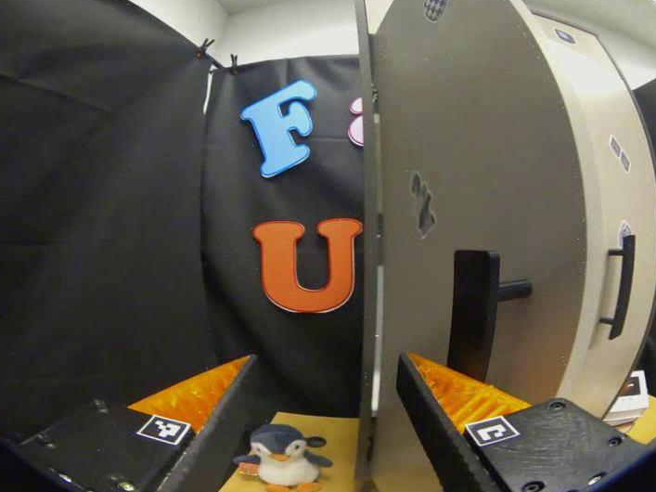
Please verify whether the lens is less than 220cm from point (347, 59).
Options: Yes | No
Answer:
Yes
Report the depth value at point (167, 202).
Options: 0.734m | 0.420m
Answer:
0.734m
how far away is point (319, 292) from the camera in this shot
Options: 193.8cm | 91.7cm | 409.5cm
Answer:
91.7cm
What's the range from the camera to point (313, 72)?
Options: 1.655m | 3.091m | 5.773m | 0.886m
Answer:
0.886m
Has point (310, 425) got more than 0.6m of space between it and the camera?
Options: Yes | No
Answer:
Yes
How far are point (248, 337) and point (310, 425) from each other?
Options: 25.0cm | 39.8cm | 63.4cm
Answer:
39.8cm
